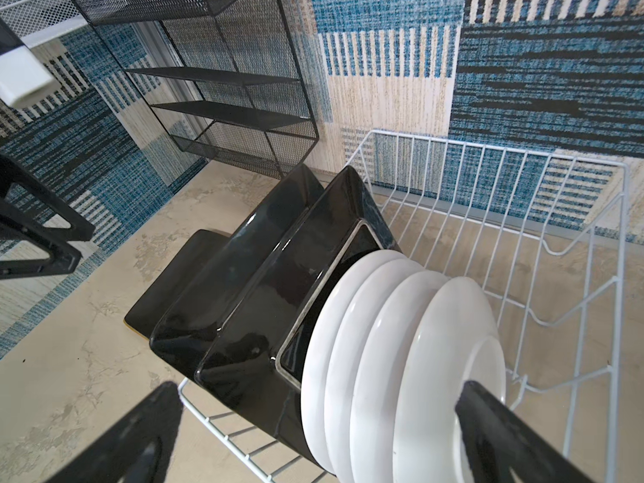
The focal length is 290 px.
measured depth of the surface at [343, 385] (cm) = 20.7
measured depth of the surface at [533, 418] (cm) = 30.8
measured depth of the surface at [24, 401] (cm) = 45.3
measured depth of the surface at [123, 250] (cm) = 62.3
measured depth of the surface at [53, 410] (cm) = 43.3
